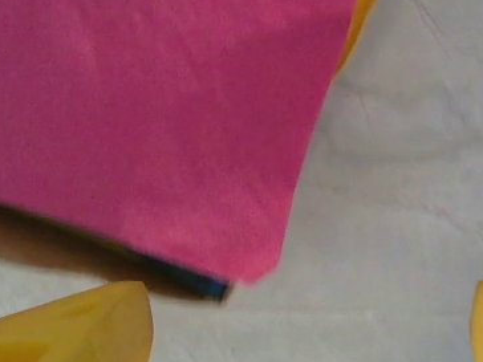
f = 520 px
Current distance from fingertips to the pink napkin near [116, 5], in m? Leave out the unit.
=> 0.107
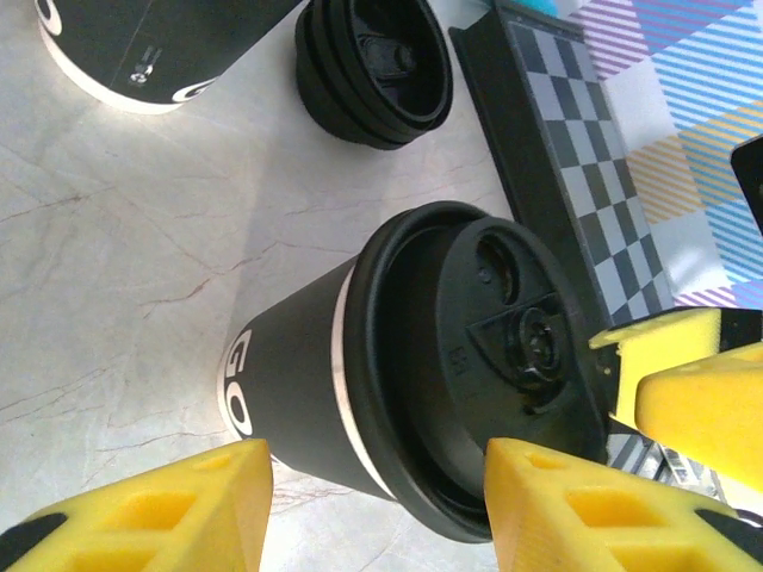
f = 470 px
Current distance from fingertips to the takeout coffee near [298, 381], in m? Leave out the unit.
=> 0.042
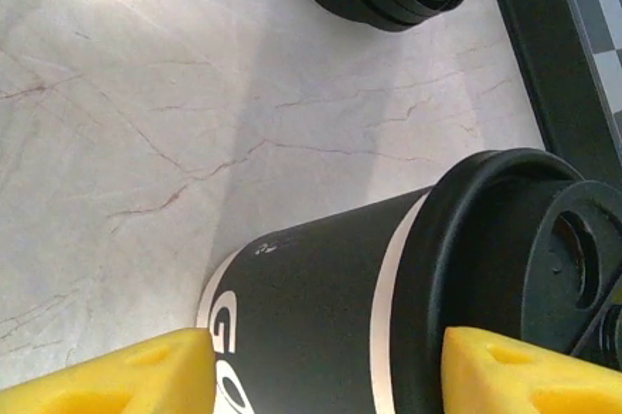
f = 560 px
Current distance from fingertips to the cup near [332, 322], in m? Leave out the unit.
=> 0.020
